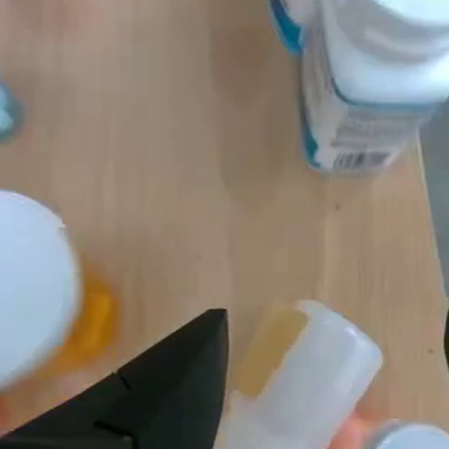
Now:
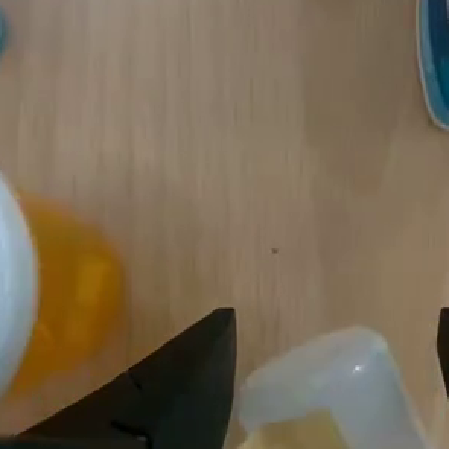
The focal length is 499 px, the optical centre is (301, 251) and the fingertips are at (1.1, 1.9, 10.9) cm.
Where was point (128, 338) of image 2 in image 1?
[117, 348]
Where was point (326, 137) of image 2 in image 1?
[234, 179]
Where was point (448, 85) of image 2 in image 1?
[308, 141]
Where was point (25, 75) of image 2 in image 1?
[32, 143]
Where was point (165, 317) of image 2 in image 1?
[140, 328]
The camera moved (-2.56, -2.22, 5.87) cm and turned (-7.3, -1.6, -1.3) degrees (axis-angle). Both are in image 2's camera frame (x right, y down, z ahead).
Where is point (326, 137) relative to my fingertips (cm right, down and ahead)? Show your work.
Same point in image 1: (234, 179)
Lens distortion: small
With the camera's turn undone = (234, 179) rotated by (7.3, 1.6, 1.3) degrees = (249, 111)
Parallax in x = 249 − 326 = -77 px
Pixels from centre = 249 − 301 = -52 px
Depth = (focal length × move right − pixels from centre × move ahead) / parallax = (499 × (-2.56) − (-52) × 5.87) / (-77) = (-1277.44 − (-305.24)) / (-77) = -972.2 / (-77) = 12.6 cm
Right of the camera = (x − centre x) × depth / focal length = (326 − 301) × 12.6 / 499 = 0.6 cm
Down from the camera = (y − centre y) × depth / focal length = (137 − 251) × 12.6 / 499 = -2.9 cm
Offset = (right, down, depth) − fingertips = (0.6, -2.9, 12.6) − (1.1, 1.9, 10.9) = (-0.5, -4.8, 1.7) cm
Between the fingers? no
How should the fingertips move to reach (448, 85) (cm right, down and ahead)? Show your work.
Same point in image 1: (308, 141)
Lens distortion: small
With the camera's turn undone = (308, 141) rotated by (7.3, 1.6, 1.3) degrees = (326, 72)
Parallax in x = 326 − 448 = -122 px
Pixels from centre = 326 − 301 = 25 px
Depth = (focal length × move right − pixels from centre × move ahead) / parallax = (499 × (-2.56) − 25 × 5.87) / (-122) = (-1277.44 − 146.75) / (-122) = -1424.19 / (-122) = 11.7 cm
Right of the camera = (x − centre x) × depth / focal length = (448 − 301) × 11.7 / 499 = 3.4 cm
Down from the camera = (y − centre y) × depth / focal length = (85 − 251) × 11.7 / 499 = -3.9 cm
Offset = (right, down, depth) − fingertips = (3.4, -3.9, 11.7) − (1.1, 1.9, 10.9) = (2.3, -5.8, 0.8) cm
Between the fingers? no
